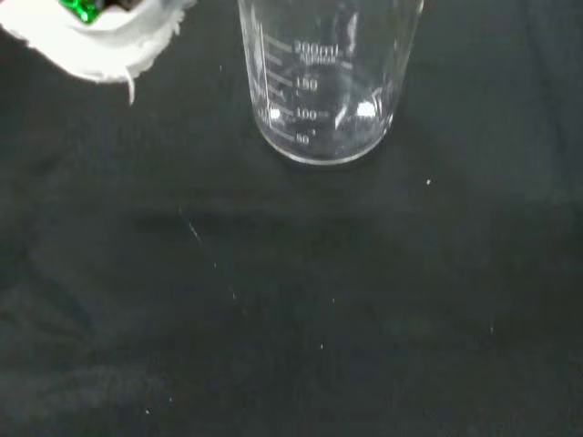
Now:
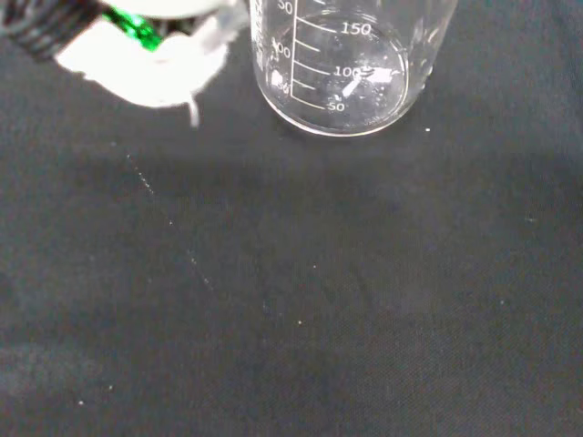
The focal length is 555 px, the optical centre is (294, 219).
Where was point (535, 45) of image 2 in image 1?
[522, 101]
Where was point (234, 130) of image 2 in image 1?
[265, 184]
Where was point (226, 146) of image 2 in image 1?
[258, 197]
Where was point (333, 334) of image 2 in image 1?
[350, 355]
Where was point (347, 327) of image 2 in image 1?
[361, 349]
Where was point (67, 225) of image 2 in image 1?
[132, 267]
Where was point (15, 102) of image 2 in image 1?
[86, 166]
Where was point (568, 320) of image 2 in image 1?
[550, 342]
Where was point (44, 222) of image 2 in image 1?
[113, 265]
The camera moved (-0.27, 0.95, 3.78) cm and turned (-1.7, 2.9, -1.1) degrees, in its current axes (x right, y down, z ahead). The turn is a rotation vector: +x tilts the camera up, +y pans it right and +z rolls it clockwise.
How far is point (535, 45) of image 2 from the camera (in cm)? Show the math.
In image 1: (522, 101)
Lens distortion: small
Corrected for the turn = (522, 101) rotated by (1.7, -2.9, 1.1) degrees = (494, 90)
Disparity in y = 90 - 45 = 45 px
Pixels from centre = 90 - 219 = -129 px
Depth = (focal length · move down - pixels from centre · move ahead) / disparity = (555 · 0.95 - (-129) · 3.78) / 45 = (527.25 - (-487.62)) / 45 = 1014.87 / 45 = 22.6 cm
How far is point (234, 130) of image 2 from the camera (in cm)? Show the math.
In image 1: (265, 184)
Lens distortion: small
Corrected for the turn = (265, 184) rotated by (1.7, -2.9, 1.1) degrees = (237, 166)
Disparity in y = 166 - 130 = 36 px
Pixels from centre = 166 - 219 = -53 px
Depth = (focal length · move down - pixels from centre · move ahead) / disparity = (555 · 0.95 - (-53) · 3.78) / 36 = (527.25 - (-200.34)) / 36 = 727.59 / 36 = 20.2 cm
